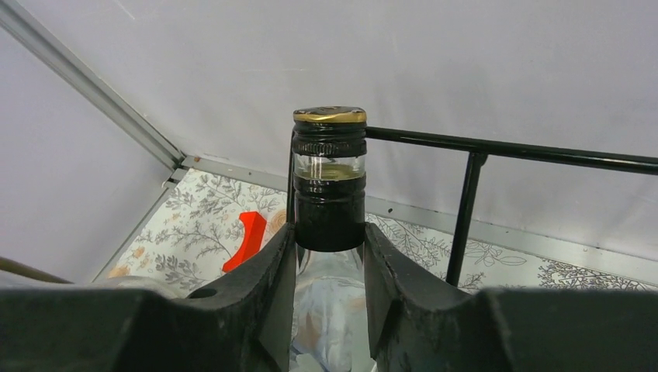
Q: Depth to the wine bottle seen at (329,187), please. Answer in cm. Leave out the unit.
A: 13.4
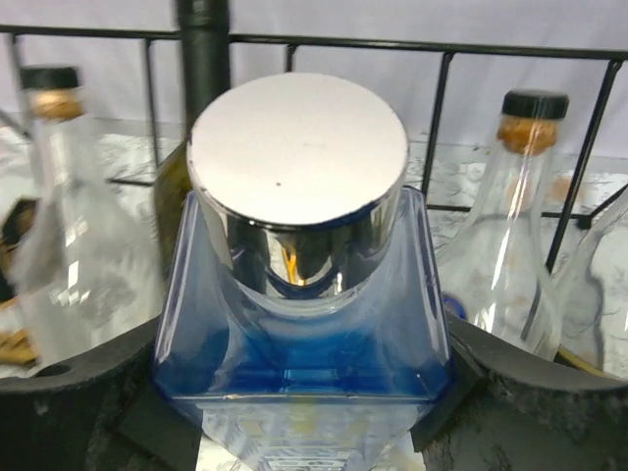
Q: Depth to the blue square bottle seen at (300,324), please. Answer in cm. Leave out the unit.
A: 8.7
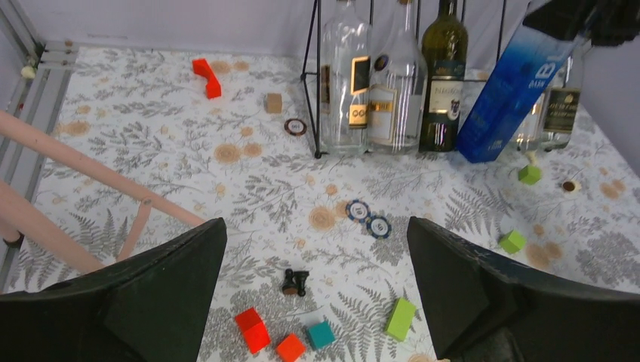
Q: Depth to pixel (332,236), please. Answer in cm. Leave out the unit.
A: 47.8
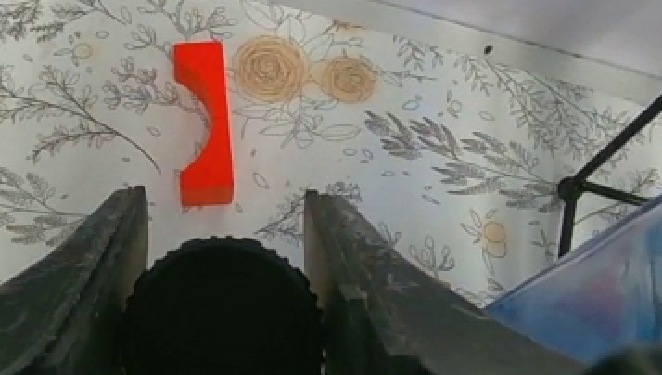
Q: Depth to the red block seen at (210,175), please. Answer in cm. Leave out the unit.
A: 36.2
